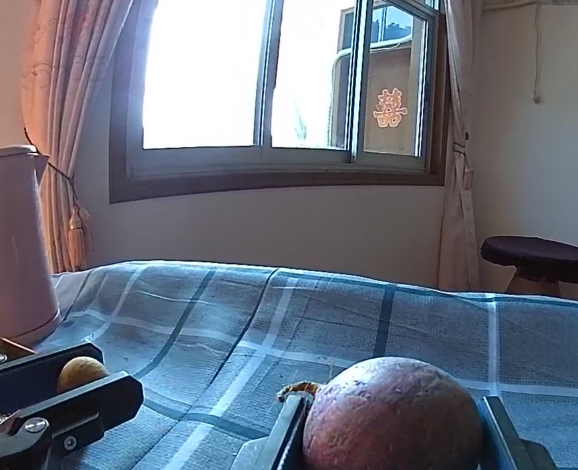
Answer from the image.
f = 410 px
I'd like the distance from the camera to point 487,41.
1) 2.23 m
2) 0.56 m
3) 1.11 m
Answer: 1
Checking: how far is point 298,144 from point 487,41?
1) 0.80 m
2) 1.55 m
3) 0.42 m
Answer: 2
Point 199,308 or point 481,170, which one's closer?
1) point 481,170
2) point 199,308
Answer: 2
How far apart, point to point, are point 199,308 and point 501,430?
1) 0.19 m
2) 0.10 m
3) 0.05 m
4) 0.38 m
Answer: 4
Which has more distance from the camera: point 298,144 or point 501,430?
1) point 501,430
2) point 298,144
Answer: 2
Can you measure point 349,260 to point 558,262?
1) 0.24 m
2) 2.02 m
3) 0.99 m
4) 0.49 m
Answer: 3
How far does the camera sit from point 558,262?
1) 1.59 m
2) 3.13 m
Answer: 1
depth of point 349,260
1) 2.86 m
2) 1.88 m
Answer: 2
